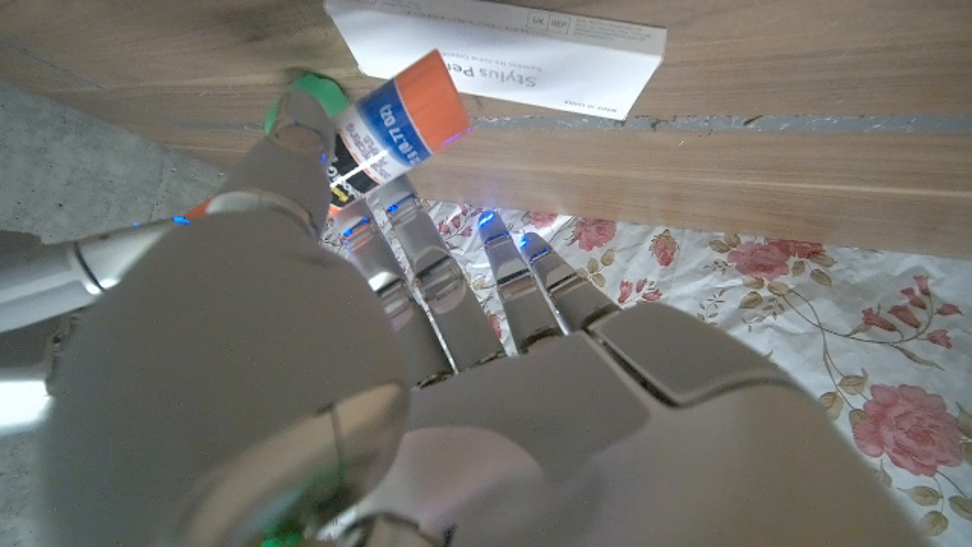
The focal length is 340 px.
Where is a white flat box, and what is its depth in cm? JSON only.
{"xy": [501, 44], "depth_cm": 19.1}
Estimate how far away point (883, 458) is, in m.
0.34
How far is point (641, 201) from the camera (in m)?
0.41
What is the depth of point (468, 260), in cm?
59.2
